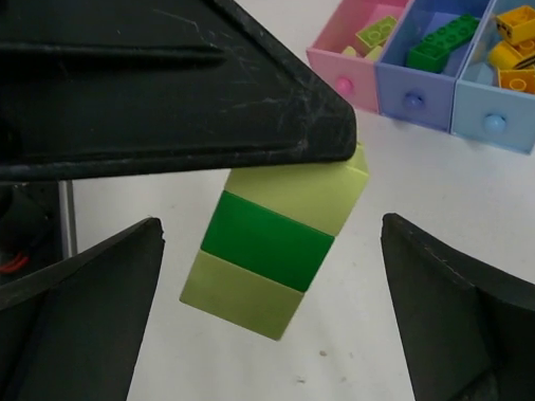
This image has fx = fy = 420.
the lime base brick at x=219, y=289 longest dimension: 0.031 m.
longest side of the dark green brick at x=253, y=237: 0.032 m.
point-to-point distance the dark green brick at x=253, y=237–the lime base brick at x=219, y=289: 0.020 m.
